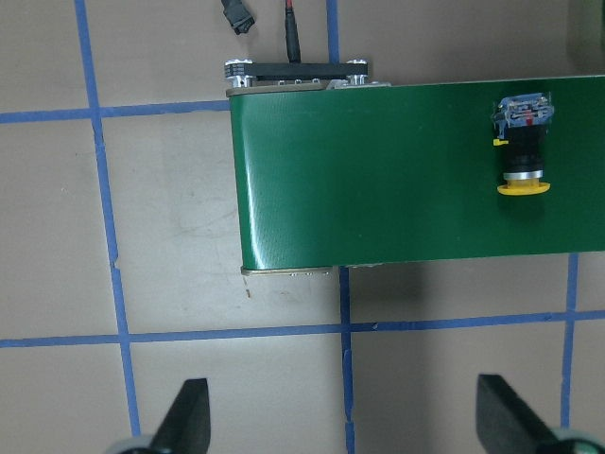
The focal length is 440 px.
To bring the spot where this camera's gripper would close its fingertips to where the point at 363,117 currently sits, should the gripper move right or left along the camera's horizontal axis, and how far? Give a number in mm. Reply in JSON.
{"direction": "right", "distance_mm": 36}

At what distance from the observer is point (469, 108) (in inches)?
14.35

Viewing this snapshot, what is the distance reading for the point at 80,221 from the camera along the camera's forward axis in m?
0.452

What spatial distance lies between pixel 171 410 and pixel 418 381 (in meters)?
0.409

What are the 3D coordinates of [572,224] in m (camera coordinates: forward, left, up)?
(0.379, -0.231, 0.004)

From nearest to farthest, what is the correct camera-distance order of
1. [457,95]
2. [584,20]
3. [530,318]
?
[457,95] < [584,20] < [530,318]

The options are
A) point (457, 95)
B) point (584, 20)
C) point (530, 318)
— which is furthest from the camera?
point (530, 318)

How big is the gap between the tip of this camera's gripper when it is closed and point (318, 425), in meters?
0.369

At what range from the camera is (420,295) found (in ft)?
1.522

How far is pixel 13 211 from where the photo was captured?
451 millimetres

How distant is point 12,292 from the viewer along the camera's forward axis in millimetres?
466

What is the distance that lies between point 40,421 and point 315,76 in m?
0.480

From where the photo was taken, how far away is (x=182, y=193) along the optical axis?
44.6cm

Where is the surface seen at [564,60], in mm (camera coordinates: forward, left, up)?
(422, -251, 163)

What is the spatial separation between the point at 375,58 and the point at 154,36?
8.39 inches

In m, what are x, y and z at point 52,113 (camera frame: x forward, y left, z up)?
(0.433, 0.250, 0.114)

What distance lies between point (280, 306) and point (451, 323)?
184mm

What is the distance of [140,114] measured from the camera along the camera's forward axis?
1.419 feet

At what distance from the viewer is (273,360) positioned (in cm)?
47.8

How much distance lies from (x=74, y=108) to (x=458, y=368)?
1.579ft

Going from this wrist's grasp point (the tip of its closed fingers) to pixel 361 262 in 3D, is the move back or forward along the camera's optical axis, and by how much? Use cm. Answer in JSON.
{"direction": "forward", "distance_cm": 22.2}

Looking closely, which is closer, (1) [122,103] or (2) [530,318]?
(1) [122,103]

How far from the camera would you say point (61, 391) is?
48.6cm

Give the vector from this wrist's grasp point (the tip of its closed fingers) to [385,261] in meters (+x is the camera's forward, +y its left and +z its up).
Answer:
(0.222, -0.057, 0.029)

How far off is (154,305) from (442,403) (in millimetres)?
333

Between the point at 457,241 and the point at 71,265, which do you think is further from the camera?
the point at 71,265
